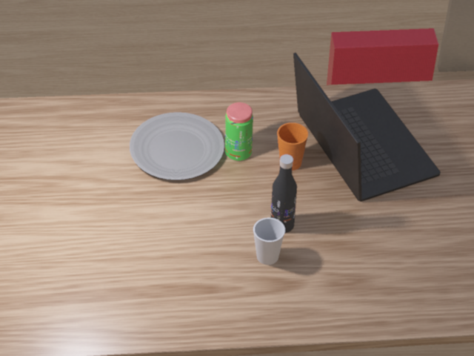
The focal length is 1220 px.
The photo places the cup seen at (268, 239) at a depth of 3.0 m.
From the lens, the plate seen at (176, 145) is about 3.2 m away.
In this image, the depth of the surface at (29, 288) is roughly 2.9 m.
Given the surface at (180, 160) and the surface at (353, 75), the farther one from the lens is the surface at (353, 75).
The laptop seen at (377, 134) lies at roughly 3.2 m from the camera.
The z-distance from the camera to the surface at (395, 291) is 2.9 m.
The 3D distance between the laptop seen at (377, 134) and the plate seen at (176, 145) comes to 0.5 m.
